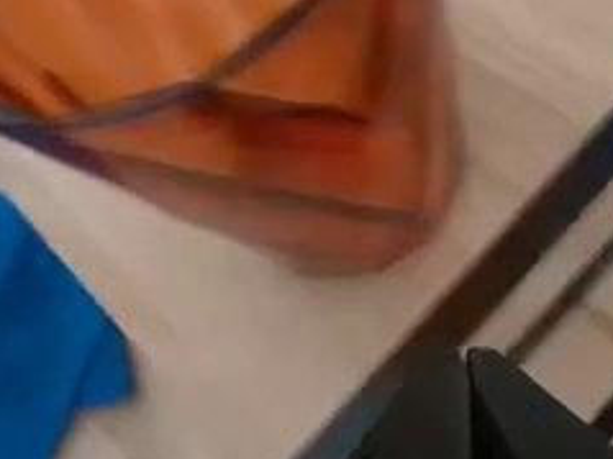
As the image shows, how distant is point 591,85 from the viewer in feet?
0.68

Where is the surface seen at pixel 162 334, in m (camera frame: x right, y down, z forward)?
(-0.066, 0.049, 0.400)

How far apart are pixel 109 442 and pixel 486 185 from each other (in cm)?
25.0

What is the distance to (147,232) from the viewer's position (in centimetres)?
42.2

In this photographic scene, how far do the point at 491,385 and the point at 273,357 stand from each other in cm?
29.1

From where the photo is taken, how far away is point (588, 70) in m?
0.21

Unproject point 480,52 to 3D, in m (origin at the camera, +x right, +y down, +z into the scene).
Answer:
(0.048, -0.048, 0.224)

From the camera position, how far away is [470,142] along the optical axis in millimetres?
217

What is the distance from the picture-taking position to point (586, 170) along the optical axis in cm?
17.3

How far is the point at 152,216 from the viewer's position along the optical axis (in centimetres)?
42.3

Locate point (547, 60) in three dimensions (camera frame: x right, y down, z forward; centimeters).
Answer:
(6.4, -4.5, 21.5)

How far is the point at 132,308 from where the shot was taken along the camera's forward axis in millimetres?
410

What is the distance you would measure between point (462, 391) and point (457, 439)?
1.3 cm

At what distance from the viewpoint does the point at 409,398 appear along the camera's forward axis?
0.09 metres

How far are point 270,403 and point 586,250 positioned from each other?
0.21 meters

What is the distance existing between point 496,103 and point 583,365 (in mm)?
155

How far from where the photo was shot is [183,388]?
386 millimetres
